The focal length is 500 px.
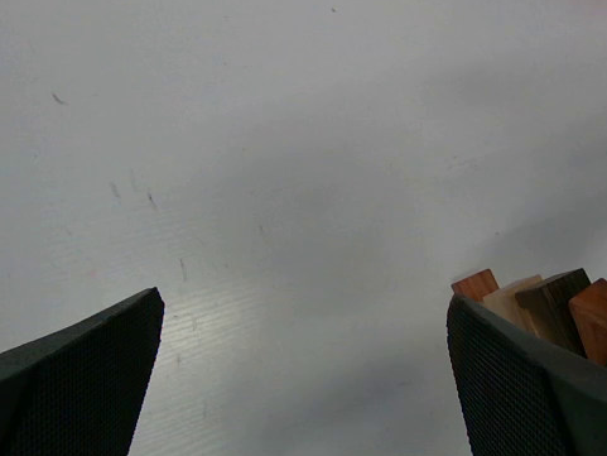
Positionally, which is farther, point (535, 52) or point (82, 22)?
point (535, 52)

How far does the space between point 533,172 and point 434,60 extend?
0.13m

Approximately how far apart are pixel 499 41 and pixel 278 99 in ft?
0.69

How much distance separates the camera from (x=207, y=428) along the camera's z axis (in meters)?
0.34

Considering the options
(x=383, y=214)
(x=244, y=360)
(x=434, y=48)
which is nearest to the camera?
(x=244, y=360)

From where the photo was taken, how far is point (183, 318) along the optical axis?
0.36 m

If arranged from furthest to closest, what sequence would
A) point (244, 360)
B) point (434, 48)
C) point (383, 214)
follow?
point (434, 48), point (383, 214), point (244, 360)

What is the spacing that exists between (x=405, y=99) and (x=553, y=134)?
0.438 ft

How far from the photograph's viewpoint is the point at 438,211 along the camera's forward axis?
15.52 inches

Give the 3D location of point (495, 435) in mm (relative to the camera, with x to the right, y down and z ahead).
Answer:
(41, 44, 103)

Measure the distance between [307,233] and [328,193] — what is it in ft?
0.12

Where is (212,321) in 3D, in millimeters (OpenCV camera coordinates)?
(-66, 68, 358)

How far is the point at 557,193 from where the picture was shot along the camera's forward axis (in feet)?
1.33

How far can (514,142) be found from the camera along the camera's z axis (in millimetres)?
416

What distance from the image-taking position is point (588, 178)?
16.27 inches

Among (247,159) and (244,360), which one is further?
(247,159)

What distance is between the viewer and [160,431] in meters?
0.34

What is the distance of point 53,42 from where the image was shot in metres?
0.40

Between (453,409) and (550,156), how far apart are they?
0.749ft

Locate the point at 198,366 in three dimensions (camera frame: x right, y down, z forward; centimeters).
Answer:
(-7.4, 9.8, 35.0)

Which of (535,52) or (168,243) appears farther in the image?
(535,52)

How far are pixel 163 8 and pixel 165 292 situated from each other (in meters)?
0.24

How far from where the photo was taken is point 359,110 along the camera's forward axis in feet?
1.35
